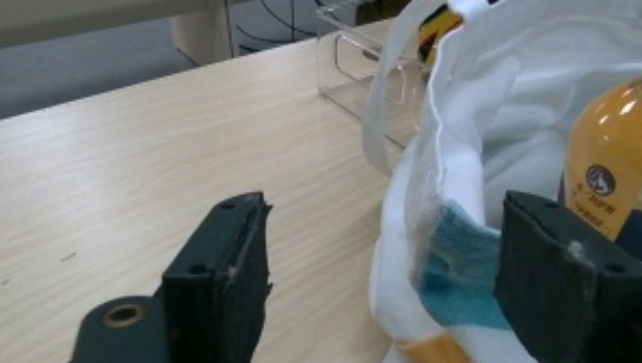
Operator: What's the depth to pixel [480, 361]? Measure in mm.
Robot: 151
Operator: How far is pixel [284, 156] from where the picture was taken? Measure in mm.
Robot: 371
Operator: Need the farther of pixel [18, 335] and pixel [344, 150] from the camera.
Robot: pixel [344, 150]
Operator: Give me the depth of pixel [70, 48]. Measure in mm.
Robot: 2161
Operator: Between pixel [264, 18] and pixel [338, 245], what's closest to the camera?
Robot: pixel [338, 245]
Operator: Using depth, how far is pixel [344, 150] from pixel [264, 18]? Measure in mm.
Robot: 1993
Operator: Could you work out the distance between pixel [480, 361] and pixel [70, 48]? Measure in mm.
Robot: 2415
